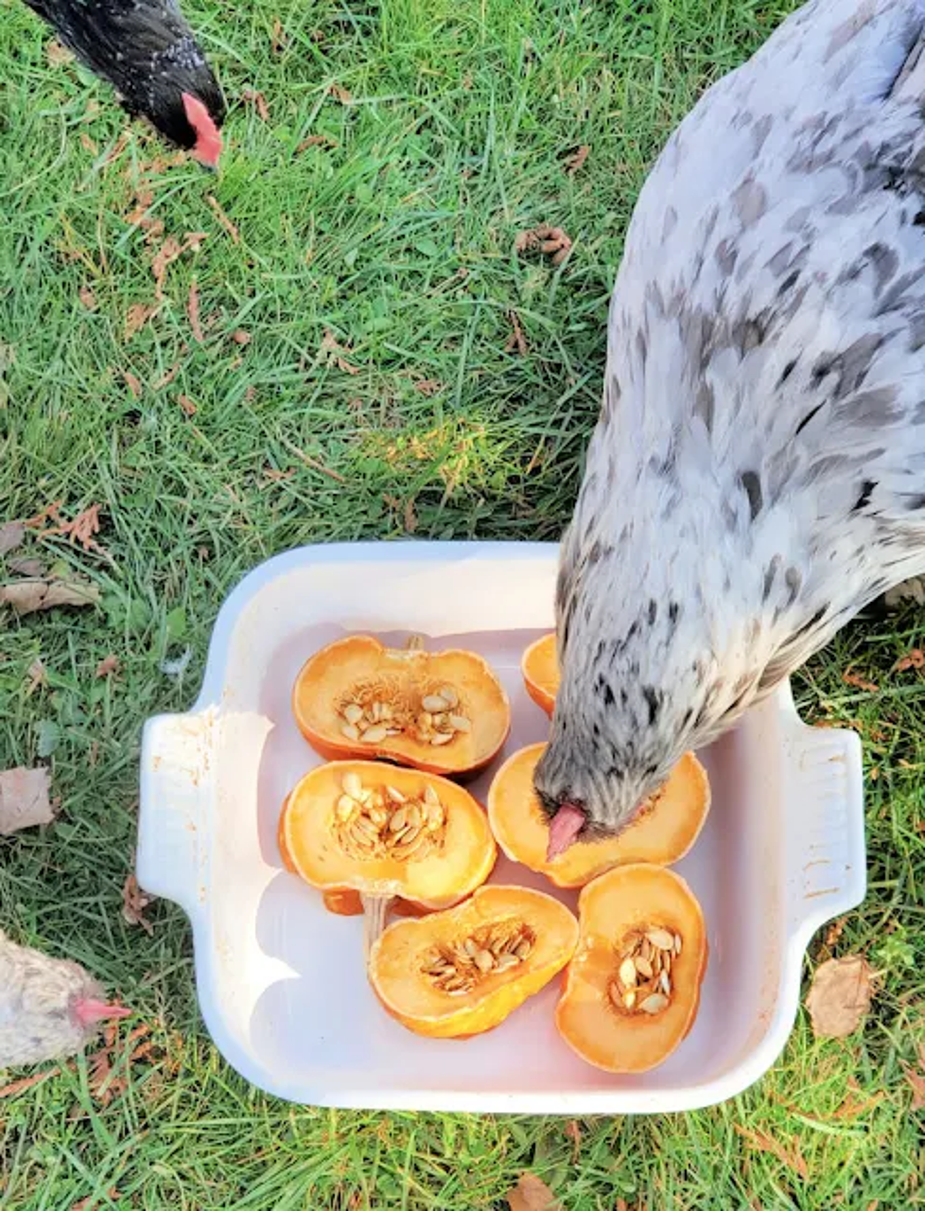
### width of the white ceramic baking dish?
27.8 centimetres

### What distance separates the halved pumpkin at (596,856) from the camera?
71.6 centimetres

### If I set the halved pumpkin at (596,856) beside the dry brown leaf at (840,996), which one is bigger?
The halved pumpkin

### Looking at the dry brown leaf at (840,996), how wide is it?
2.6 centimetres

